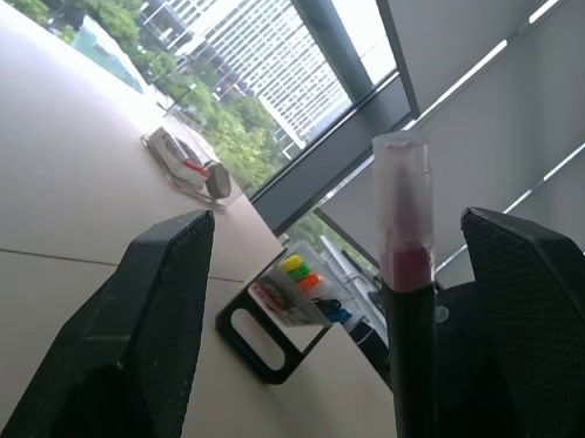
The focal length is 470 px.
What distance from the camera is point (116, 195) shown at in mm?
434

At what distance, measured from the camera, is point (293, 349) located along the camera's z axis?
0.393 metres

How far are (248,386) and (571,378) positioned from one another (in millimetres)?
345

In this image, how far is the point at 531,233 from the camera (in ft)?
0.258

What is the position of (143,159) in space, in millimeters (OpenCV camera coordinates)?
(-187, -76, 583)

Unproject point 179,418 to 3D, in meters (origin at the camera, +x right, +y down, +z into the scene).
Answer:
(-0.018, 0.032, 0.076)

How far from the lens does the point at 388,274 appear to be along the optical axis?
0.093 m

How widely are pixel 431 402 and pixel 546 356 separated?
4.2 cm

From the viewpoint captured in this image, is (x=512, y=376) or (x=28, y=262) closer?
(x=512, y=376)

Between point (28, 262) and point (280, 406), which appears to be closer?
point (28, 262)

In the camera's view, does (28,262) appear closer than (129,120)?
Yes

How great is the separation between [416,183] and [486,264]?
2.3 cm

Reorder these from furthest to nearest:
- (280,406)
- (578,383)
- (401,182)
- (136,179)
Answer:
(136,179) → (280,406) → (401,182) → (578,383)

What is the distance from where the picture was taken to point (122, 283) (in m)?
0.069

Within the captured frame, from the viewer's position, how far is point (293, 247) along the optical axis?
412mm

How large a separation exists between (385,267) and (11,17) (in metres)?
0.652

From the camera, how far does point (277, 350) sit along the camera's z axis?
445 millimetres

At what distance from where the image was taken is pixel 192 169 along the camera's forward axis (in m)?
0.611

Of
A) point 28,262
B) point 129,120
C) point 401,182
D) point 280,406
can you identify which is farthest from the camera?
point 129,120

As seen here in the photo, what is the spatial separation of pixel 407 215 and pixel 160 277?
4.7 cm

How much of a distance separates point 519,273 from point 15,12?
717 millimetres

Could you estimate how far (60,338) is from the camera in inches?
2.51

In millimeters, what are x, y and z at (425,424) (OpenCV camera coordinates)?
(31, 47, 107)
